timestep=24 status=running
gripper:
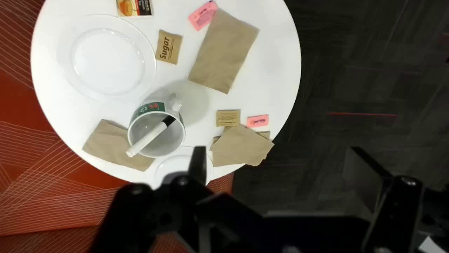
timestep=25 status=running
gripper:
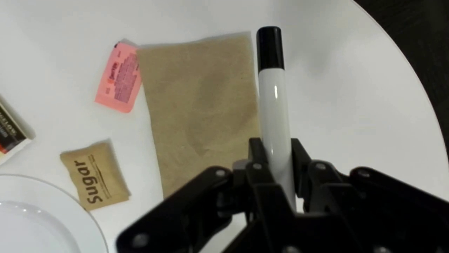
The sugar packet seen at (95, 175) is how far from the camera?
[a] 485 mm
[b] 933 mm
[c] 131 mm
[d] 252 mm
[d] 252 mm
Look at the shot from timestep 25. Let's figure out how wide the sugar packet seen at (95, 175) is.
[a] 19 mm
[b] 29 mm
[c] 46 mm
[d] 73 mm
[c] 46 mm
